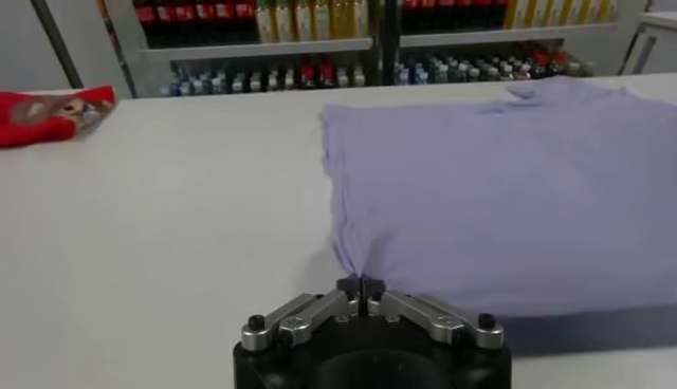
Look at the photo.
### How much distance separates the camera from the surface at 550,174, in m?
approximately 0.386m

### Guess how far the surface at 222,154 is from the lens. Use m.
approximately 0.480m

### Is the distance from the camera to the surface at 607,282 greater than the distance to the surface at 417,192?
no

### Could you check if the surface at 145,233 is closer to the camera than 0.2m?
no

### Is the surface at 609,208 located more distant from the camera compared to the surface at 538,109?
no

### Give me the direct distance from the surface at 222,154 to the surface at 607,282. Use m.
approximately 0.444m

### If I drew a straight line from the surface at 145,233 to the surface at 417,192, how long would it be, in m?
approximately 0.285m

